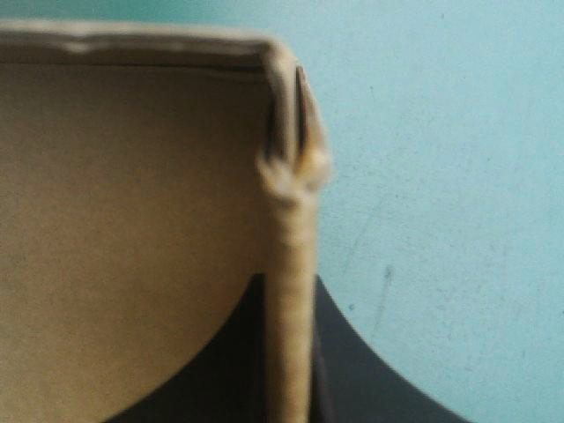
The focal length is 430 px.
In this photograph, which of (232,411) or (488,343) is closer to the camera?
(232,411)

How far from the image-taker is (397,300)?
1.062 feet

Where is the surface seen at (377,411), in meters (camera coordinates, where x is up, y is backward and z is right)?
(-0.031, -0.062, 0.014)

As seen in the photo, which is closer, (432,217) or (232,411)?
(232,411)

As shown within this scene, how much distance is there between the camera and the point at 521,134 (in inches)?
13.67

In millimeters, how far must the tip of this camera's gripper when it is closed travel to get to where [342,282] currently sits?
210

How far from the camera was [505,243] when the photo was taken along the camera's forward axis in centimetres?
33.2

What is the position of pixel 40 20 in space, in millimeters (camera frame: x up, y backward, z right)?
(130, -334, -182)

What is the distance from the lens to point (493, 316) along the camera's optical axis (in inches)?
12.72

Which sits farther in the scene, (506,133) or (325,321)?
(506,133)

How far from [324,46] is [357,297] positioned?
20.0 cm

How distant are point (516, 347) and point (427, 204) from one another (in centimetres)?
12.1

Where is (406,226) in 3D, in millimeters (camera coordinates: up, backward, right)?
(-27, -333, 96)

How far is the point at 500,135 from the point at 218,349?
331 millimetres

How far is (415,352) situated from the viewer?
318mm

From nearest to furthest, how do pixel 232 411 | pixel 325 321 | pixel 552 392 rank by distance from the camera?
1. pixel 232 411
2. pixel 325 321
3. pixel 552 392

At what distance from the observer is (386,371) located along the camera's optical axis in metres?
0.08

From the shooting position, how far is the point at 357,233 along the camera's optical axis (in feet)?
1.09

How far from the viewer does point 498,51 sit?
35.8 cm

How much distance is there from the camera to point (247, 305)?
0.324 ft

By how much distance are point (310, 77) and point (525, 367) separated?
0.27 metres

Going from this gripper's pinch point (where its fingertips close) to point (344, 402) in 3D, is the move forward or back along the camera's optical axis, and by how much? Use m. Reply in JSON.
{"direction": "back", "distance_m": 0.058}

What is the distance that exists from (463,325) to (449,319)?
0.01 meters

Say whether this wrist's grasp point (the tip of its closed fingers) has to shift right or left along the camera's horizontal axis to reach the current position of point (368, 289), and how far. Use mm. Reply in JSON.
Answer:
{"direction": "right", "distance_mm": 64}

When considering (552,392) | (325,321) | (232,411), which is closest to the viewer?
(232,411)

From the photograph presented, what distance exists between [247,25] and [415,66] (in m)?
0.14

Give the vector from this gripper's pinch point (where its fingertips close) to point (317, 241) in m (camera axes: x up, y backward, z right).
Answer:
(-0.005, -0.205, 0.026)
